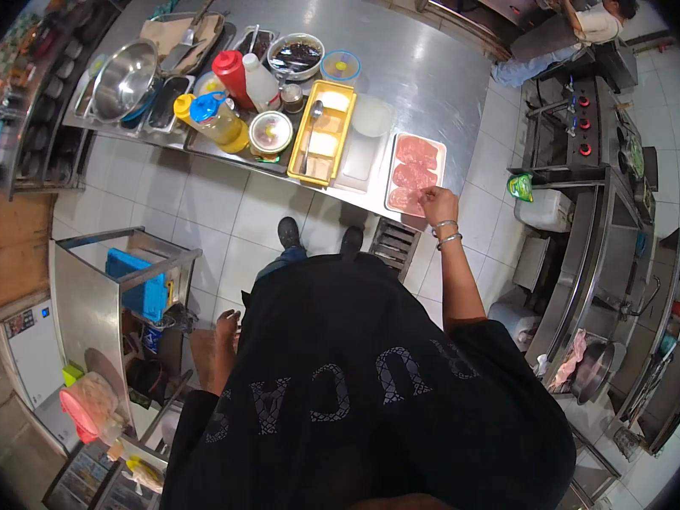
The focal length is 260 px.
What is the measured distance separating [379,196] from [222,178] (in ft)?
3.372

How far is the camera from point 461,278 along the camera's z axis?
474 mm

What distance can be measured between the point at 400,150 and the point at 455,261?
0.325 metres

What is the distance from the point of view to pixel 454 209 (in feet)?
1.715

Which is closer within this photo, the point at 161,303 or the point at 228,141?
the point at 228,141

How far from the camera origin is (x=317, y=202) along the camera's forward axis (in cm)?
139.0

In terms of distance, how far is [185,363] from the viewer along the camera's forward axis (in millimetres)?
1489

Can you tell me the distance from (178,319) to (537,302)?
2.247 metres

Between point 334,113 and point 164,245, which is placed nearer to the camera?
point 334,113

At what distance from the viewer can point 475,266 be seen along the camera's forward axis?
1535 millimetres

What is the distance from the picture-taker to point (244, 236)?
1.375 m

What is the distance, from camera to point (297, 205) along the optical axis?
1.378 metres

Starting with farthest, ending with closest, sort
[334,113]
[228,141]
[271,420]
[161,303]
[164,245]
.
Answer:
[164,245] > [161,303] > [334,113] > [228,141] > [271,420]

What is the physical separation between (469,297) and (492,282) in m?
1.313

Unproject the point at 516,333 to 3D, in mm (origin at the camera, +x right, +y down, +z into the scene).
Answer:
(1038, 462, 1234)

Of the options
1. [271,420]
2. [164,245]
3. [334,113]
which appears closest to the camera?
[271,420]

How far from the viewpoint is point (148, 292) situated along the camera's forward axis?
3.323 feet

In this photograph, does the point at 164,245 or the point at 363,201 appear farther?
the point at 164,245

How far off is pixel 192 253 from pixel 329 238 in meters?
0.770

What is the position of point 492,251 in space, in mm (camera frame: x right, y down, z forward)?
(1001, -25, 1504)

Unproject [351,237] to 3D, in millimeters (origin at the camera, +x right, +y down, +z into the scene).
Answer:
(59, -93, 1417)

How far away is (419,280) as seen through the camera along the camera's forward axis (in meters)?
1.470

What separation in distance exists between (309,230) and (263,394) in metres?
1.253
